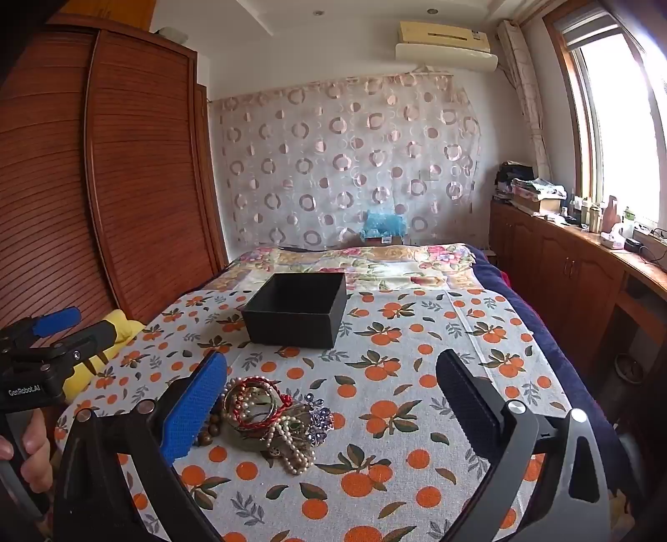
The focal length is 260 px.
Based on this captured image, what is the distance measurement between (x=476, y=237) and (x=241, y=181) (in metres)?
2.171

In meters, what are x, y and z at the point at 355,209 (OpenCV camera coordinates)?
(0.201, -0.606, 2.130)

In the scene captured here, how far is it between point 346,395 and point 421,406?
0.083 m

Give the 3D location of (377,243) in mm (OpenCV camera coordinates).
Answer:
(348, -293, 1963)

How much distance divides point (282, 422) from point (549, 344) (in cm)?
84.3

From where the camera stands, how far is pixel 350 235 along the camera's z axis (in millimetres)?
2215

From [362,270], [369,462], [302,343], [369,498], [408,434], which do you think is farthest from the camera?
[362,270]

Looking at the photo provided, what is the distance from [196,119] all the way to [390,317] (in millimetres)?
1471

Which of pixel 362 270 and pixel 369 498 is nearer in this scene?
pixel 369 498

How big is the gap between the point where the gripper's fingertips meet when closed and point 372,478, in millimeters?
142

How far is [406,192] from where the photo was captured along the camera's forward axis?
1.998 m

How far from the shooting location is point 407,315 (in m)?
0.390

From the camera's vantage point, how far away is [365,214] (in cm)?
213.9

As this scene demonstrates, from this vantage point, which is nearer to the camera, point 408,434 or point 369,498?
point 369,498

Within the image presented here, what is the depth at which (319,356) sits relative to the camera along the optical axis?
32.6cm

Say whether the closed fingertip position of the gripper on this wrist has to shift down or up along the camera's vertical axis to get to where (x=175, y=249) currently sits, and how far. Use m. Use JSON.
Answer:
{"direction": "up", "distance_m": 0.191}

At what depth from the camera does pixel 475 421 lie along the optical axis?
0.218 ft

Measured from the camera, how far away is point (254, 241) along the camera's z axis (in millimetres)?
2361

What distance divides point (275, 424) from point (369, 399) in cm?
10.5

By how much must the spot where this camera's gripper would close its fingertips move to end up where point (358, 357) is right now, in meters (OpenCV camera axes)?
(0.032, 0.062, 0.188)

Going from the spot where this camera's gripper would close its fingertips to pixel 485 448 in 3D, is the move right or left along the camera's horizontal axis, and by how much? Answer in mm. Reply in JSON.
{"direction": "right", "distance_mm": 47}

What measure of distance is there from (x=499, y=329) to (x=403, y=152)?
6.331 ft

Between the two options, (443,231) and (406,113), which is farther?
(443,231)

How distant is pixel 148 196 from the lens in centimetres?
87.6

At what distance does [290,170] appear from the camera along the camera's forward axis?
2039 millimetres

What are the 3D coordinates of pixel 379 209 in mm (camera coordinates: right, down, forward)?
(404, -610, 2111)

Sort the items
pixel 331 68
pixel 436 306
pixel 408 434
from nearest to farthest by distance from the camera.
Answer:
pixel 408 434 → pixel 436 306 → pixel 331 68
